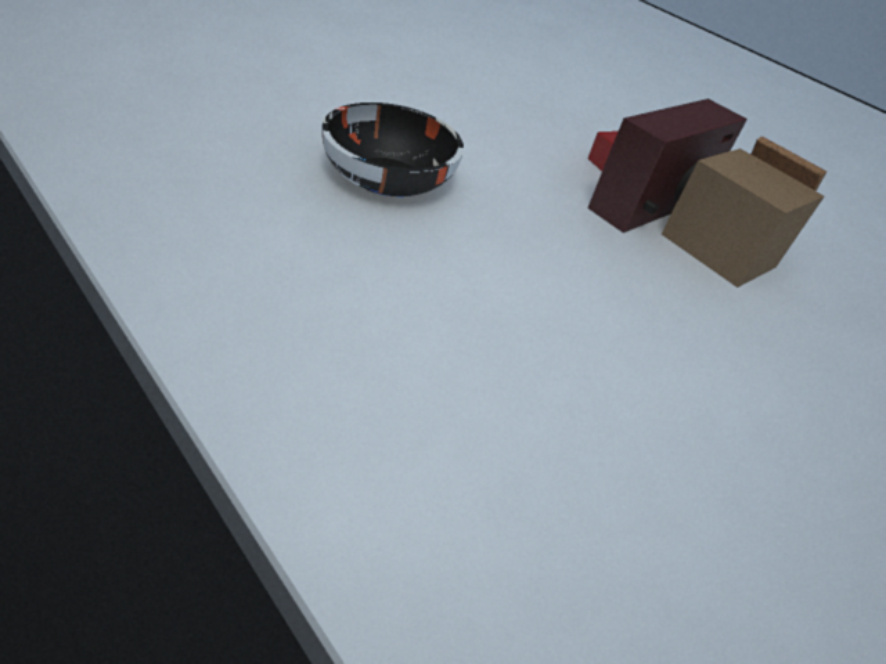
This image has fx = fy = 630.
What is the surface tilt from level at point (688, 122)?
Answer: 0°
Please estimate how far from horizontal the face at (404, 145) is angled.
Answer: 43°
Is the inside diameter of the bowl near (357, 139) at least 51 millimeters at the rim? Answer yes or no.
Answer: Yes
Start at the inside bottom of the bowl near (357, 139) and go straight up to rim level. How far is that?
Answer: 29 millimeters
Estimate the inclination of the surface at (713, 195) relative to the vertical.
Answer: 0°
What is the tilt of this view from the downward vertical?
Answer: 48°
